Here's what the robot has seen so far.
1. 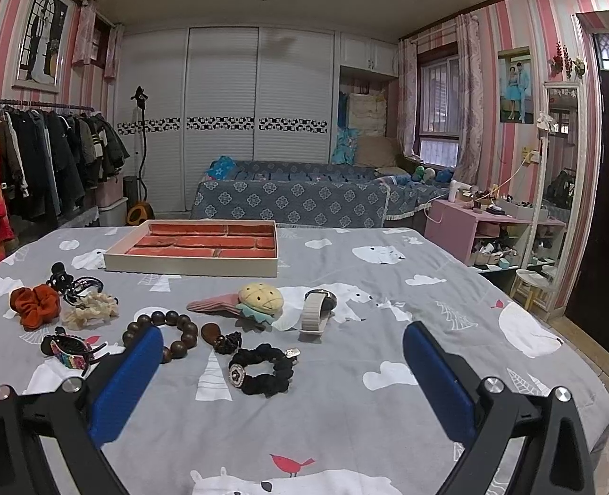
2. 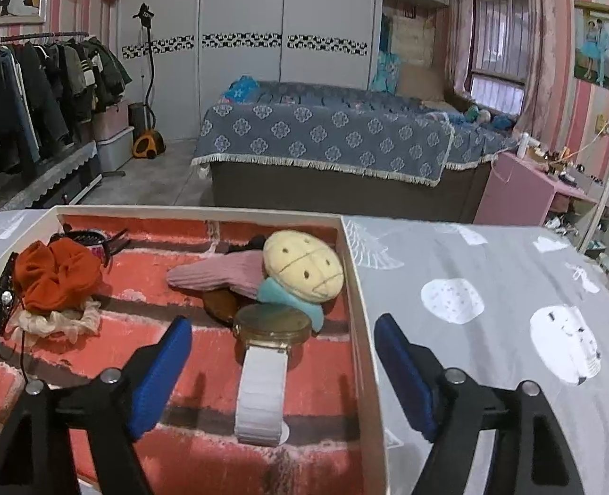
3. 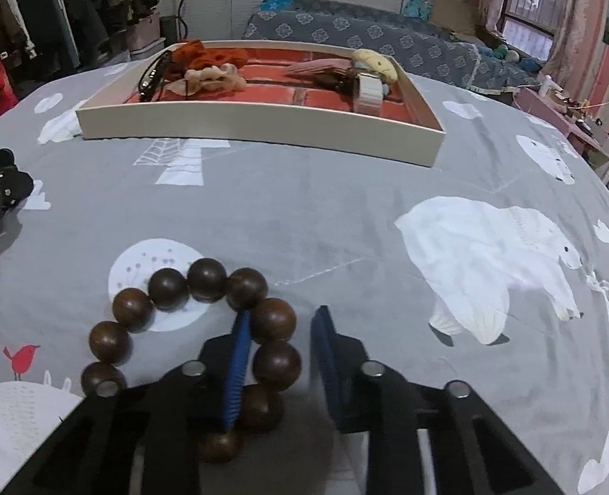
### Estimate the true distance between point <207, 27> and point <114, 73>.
It's about 323.1 centimeters.

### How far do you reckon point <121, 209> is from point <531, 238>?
They're about 30.1 centimeters apart.

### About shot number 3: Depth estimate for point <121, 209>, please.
Roughly 16.3 centimeters.

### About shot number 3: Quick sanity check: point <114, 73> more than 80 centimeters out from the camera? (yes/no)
No

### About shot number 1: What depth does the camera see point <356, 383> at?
I'd estimate 27.2 centimeters.

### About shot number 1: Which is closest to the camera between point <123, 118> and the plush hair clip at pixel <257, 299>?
The plush hair clip at pixel <257, 299>, it seems.

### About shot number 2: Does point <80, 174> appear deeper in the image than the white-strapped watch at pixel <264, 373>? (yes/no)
Yes

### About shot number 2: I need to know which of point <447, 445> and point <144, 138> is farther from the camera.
Point <144, 138> lies farther out.

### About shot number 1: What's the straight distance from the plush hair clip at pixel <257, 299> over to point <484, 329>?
I get 32.4 centimeters.

